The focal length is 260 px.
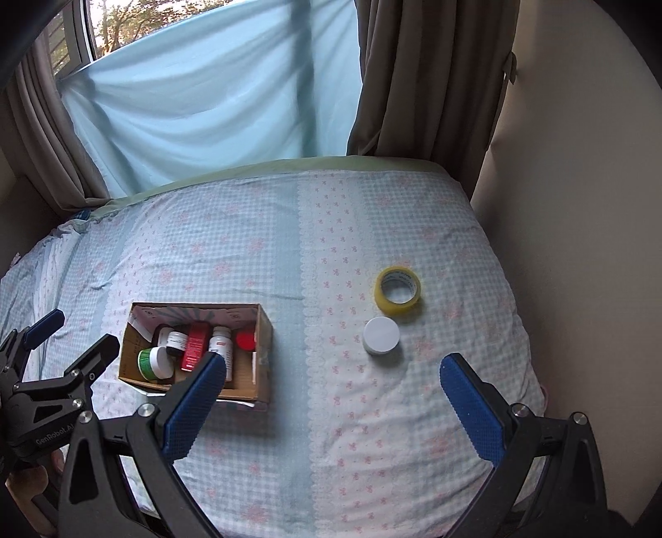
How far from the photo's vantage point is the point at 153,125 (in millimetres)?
702

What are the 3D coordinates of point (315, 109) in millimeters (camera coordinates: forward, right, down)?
(797, -59, -661)

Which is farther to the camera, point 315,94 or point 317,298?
point 315,94

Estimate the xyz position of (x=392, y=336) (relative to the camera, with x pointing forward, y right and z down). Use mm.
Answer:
(447, 112, 97)

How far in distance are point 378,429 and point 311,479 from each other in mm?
154

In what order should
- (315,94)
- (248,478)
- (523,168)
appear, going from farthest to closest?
1. (315,94)
2. (523,168)
3. (248,478)

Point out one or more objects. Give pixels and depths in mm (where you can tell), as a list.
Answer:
- open cardboard box [263,331]: 426 mm
- white-lidded jar [382,335]: 448 mm
- beige wall [579,207]
- light blue sheet [207,104]: 696 mm
- blue checked cover [248,257]: 582 mm
- yellow tape roll [398,290]: 533 mm

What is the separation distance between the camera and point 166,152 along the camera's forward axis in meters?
0.831

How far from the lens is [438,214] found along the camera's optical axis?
2.076 ft

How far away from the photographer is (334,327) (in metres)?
0.501

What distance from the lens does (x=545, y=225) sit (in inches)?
19.76

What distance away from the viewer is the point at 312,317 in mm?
512

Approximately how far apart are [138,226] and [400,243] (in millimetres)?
828

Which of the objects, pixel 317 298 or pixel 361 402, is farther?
pixel 317 298

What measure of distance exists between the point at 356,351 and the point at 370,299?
0.115 metres

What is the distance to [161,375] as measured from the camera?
0.401 meters

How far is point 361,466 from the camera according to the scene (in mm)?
361

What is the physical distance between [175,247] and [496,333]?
0.841m
